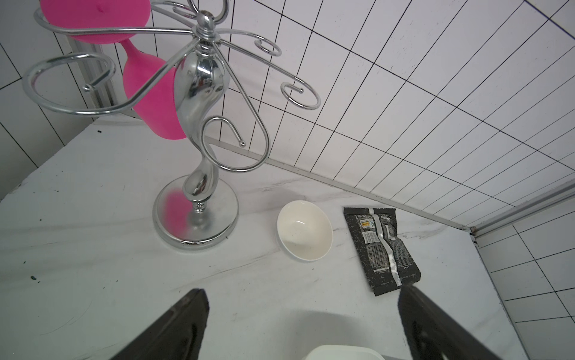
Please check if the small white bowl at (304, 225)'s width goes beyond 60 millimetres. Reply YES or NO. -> YES
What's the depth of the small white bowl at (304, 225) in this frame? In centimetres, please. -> approximately 44.3 centimetres
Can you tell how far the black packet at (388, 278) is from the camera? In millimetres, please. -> approximately 463 millimetres
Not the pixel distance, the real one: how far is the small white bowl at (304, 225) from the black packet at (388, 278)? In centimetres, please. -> approximately 22.6 centimetres
